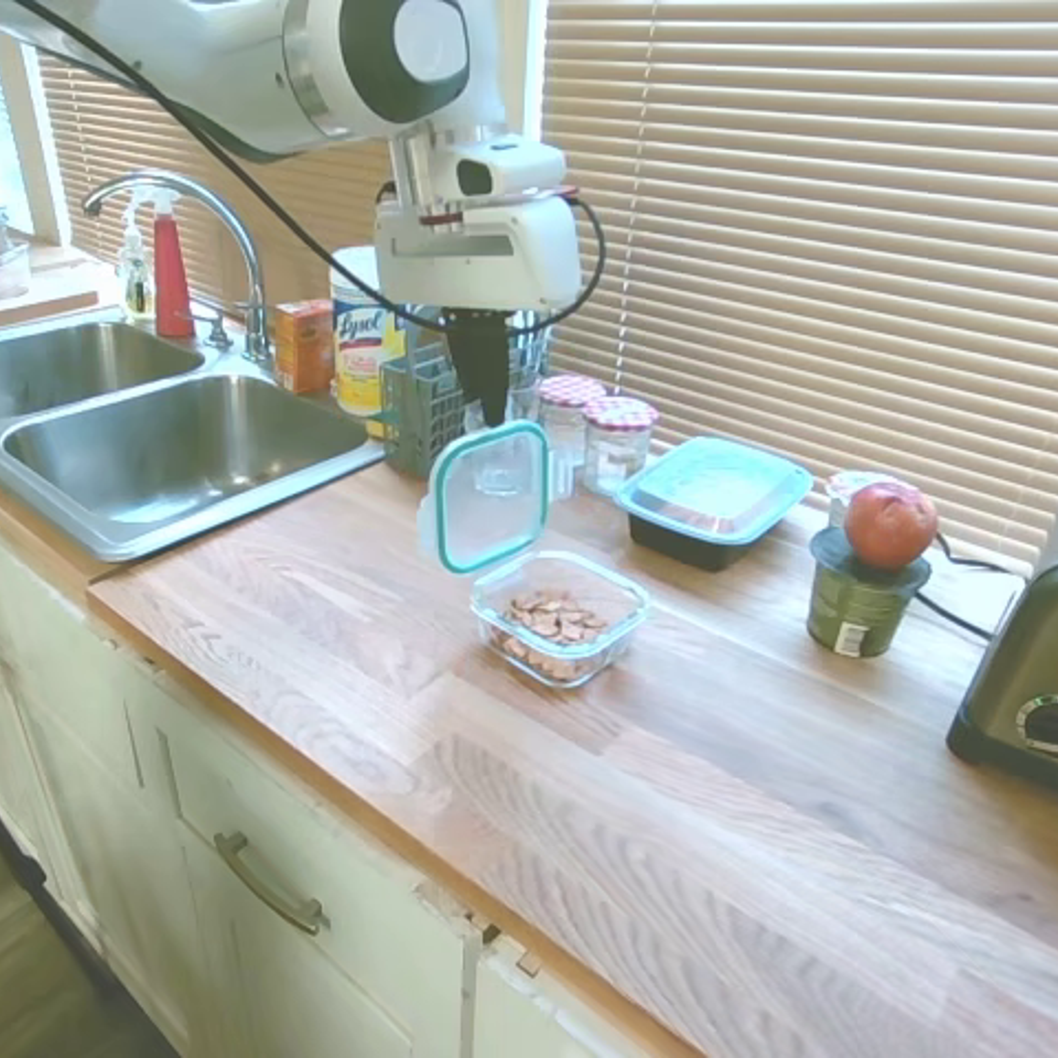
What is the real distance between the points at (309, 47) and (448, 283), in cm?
20.1
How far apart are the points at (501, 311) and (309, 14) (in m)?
0.239
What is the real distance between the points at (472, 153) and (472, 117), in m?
0.028
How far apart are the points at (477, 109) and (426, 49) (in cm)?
7.7
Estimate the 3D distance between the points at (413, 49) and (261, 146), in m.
0.131
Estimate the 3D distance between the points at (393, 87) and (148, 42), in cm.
14.3
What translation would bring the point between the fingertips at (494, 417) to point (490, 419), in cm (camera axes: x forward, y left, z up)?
-1.3, 0.4, -0.3
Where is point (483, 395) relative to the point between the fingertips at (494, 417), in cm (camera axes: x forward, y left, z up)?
-1.9, 1.0, 1.5
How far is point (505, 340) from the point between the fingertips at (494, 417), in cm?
6.6
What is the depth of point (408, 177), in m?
0.601
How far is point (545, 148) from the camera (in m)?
0.573
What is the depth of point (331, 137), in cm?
54.8
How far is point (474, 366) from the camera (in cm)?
68.0
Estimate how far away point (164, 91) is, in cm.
52.4
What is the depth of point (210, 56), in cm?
53.5
